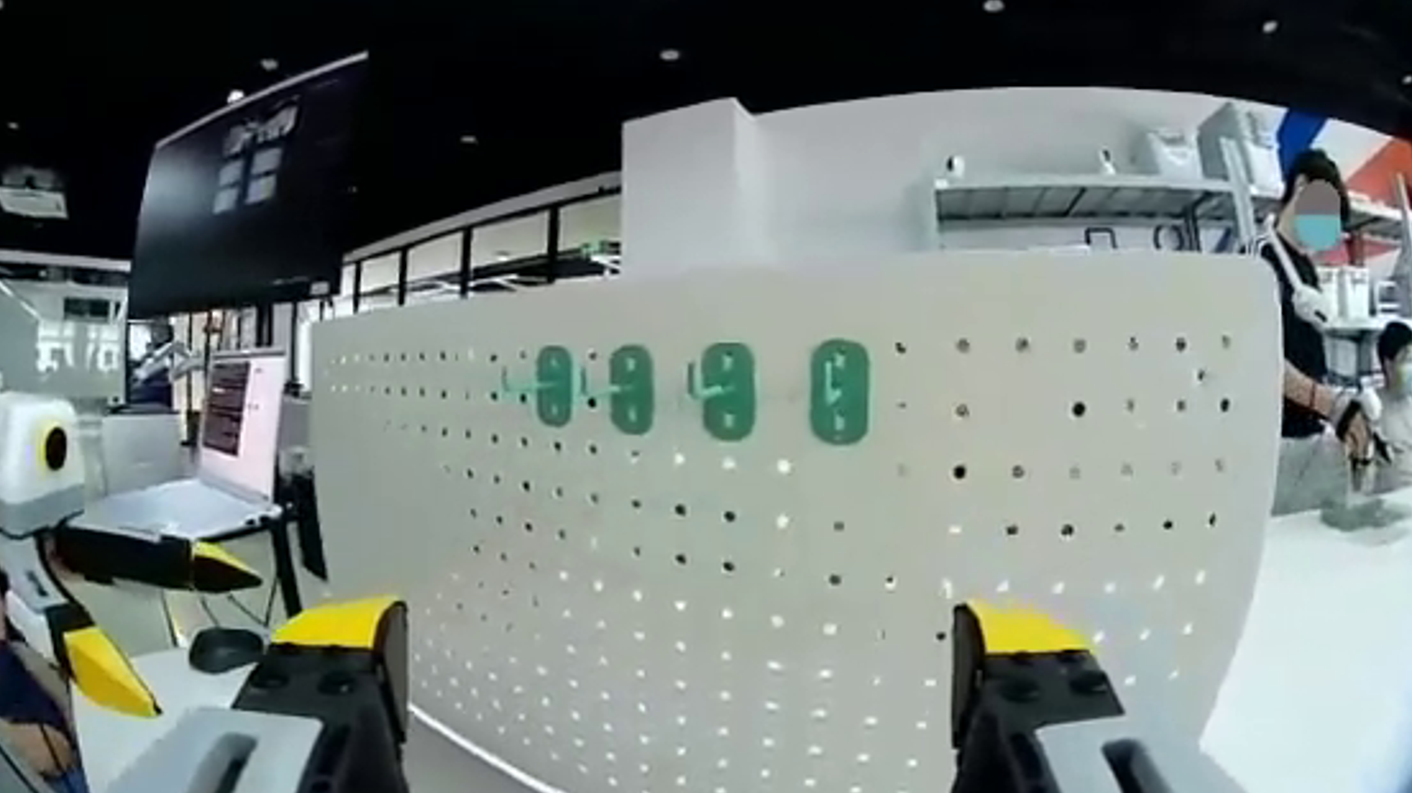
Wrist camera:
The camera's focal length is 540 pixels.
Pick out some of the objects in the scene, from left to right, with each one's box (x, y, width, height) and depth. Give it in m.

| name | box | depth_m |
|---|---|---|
| silver laptop | [74, 348, 212, 192] | 0.650 |
| metal storage shelf | [934, 174, 299, 49] | 1.958 |

